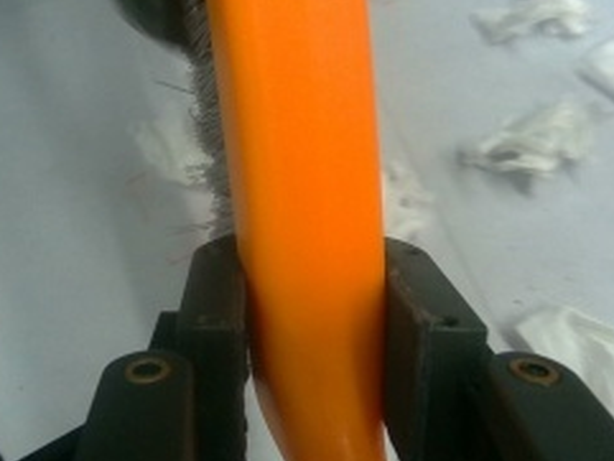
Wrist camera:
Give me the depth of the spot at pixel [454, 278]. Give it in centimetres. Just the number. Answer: 21.8
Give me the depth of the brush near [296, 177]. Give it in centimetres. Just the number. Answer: 8.3
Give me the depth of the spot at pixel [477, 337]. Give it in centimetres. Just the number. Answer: 7.6
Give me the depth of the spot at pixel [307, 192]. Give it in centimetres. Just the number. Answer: 8.3
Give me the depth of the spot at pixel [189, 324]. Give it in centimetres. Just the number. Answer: 7.4
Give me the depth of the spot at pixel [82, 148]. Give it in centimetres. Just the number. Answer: 23.6
